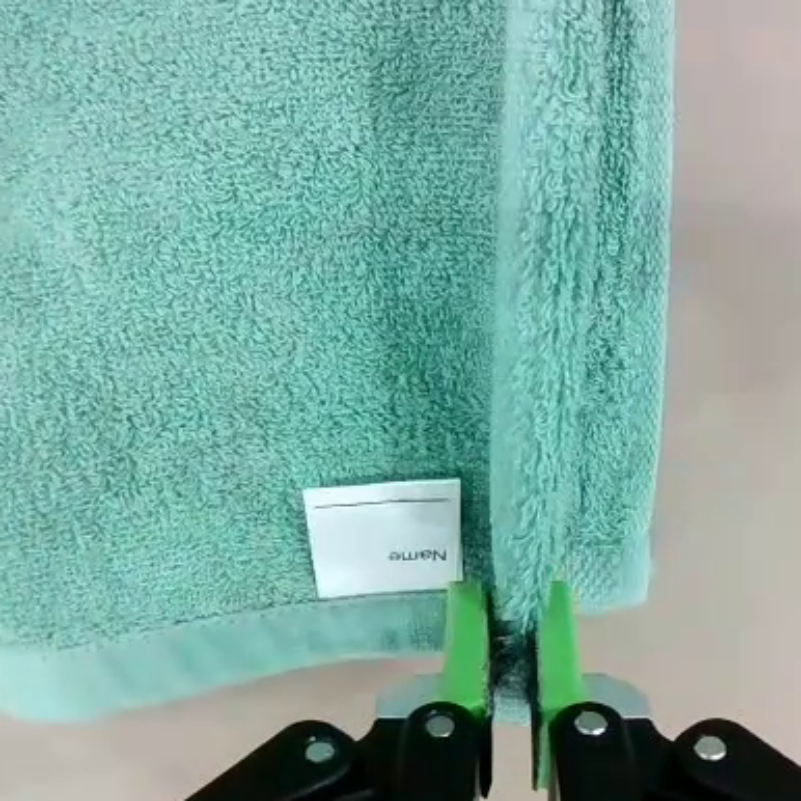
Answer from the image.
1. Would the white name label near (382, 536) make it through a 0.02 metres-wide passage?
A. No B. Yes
A
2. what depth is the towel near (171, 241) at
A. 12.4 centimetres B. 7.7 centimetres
A
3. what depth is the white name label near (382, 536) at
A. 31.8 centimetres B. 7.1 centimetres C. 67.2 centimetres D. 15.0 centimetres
D
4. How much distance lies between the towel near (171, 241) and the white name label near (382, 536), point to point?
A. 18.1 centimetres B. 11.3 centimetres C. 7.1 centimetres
C
